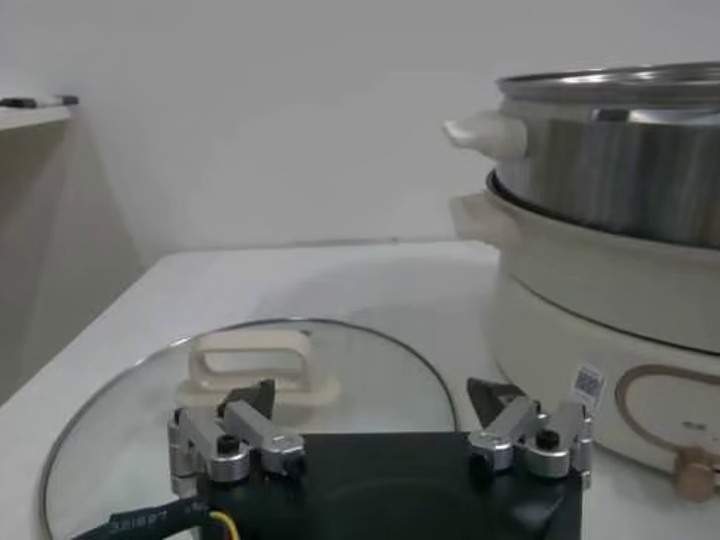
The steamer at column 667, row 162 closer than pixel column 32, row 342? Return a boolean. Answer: true
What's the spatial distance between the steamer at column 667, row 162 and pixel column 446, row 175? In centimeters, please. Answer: 44 cm
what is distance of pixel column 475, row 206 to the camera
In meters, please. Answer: 0.36 m
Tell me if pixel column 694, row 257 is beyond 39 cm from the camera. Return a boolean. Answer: false
